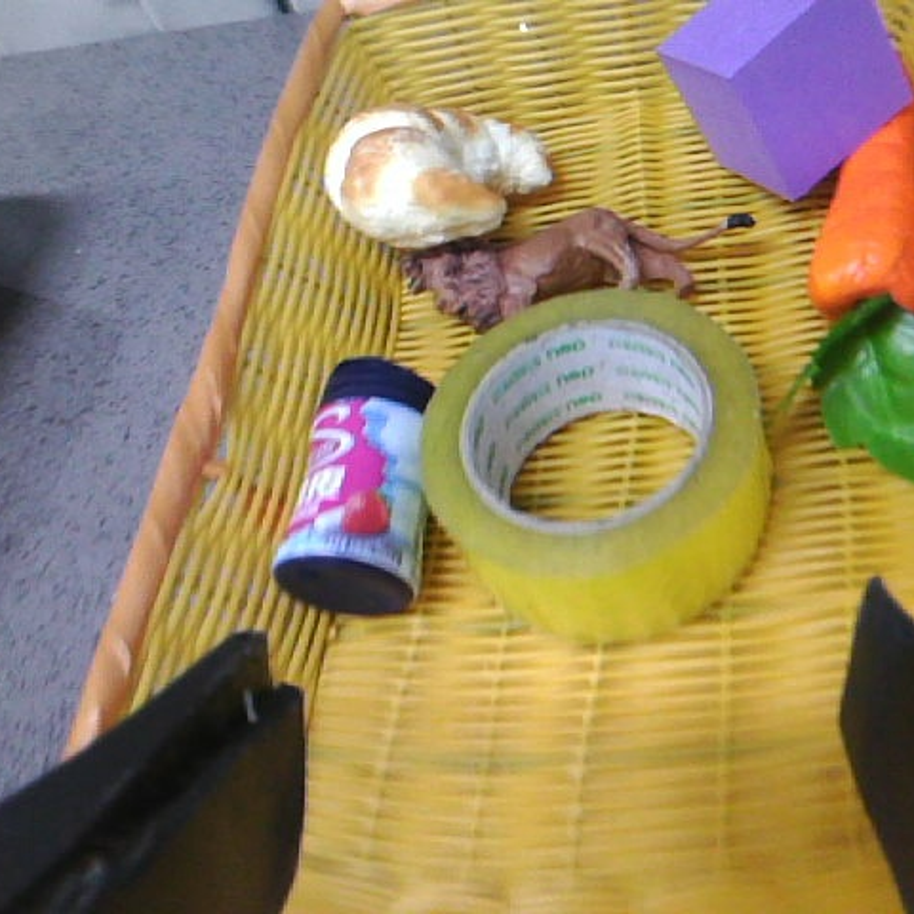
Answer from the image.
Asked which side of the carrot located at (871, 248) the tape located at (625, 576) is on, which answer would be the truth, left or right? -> left
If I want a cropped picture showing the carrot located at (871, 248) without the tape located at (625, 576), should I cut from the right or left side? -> left
